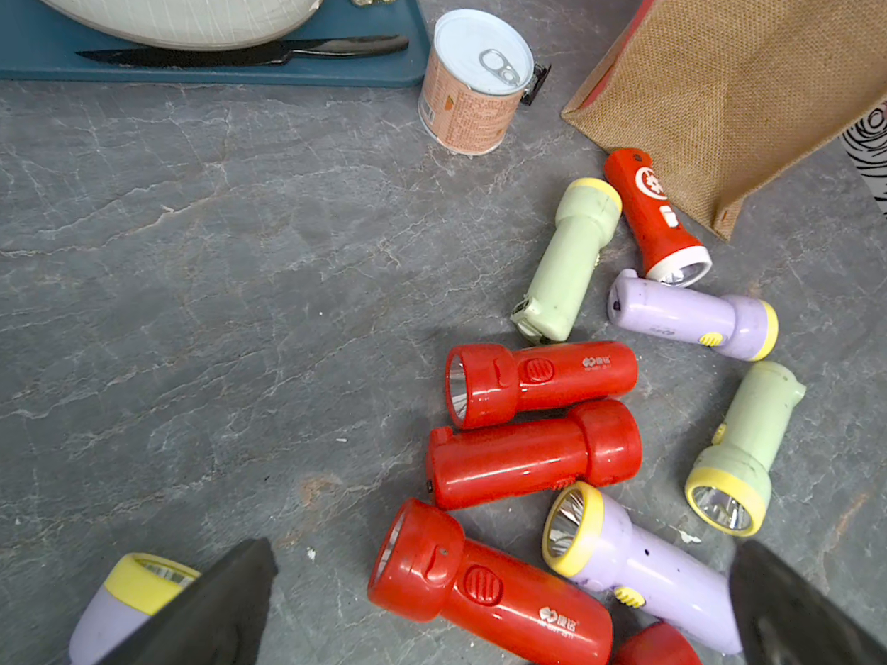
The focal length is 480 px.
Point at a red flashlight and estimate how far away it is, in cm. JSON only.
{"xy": [498, 383], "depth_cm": 26.1}
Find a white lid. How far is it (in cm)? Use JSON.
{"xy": [484, 52], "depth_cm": 34.2}
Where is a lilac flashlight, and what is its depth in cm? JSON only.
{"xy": [607, 554], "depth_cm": 24.6}
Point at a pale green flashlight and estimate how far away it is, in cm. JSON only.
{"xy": [588, 208], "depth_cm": 34.0}
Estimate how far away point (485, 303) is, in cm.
32.8
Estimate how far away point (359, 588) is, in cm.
24.0
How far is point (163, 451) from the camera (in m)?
0.236
